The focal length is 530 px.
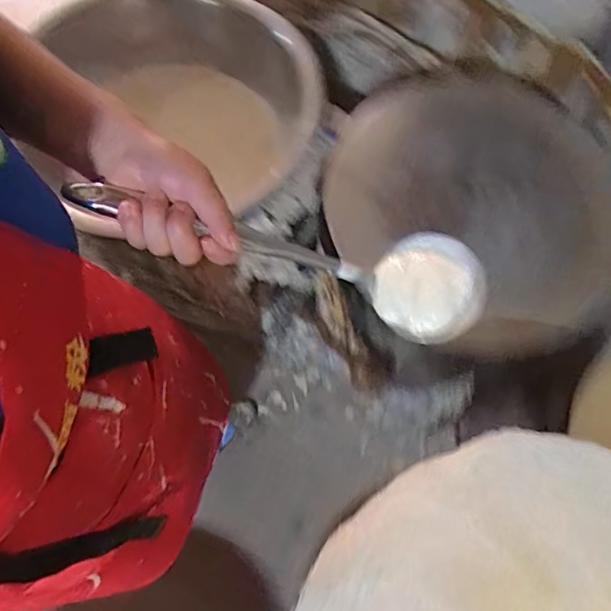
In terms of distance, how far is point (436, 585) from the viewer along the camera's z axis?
36.5 cm

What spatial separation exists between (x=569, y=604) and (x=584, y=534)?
0.174ft

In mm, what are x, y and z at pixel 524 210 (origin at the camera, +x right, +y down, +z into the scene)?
(286, -124, 688)

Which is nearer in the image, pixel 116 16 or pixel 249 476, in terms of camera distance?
pixel 116 16

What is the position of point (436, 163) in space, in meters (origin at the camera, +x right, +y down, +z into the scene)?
(0.170, -0.185, 0.686)

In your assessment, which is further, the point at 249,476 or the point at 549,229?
the point at 249,476

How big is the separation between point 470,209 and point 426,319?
0.327 meters

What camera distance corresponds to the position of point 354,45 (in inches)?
42.06

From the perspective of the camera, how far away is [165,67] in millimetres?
1092

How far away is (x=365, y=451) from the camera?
139.8 cm

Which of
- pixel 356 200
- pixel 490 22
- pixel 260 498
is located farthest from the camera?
pixel 260 498

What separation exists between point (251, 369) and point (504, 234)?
0.943m

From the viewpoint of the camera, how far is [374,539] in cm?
38.7

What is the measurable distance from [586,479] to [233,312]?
0.760 metres

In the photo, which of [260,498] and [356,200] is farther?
[260,498]

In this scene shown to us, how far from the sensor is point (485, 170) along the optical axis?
671mm

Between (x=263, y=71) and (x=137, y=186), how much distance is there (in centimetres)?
70.4

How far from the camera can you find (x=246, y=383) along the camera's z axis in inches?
59.32

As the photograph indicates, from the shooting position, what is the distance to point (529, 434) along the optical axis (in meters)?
0.437

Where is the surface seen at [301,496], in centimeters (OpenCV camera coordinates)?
(-1.0, 50.1, 138.2)

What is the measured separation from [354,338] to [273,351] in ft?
2.390

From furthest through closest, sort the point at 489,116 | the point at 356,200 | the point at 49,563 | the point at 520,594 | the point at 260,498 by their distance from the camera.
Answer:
the point at 260,498 > the point at 489,116 > the point at 356,200 > the point at 49,563 > the point at 520,594

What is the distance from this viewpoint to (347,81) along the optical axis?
114.9cm
